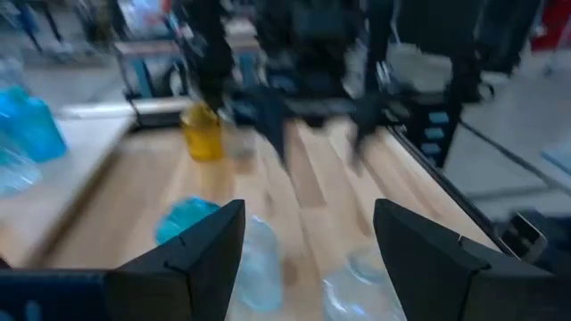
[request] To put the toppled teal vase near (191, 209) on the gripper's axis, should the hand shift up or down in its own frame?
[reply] Down
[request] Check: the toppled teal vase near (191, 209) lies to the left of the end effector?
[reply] Yes
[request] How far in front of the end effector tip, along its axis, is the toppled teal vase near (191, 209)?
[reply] Approximately 5.9 inches
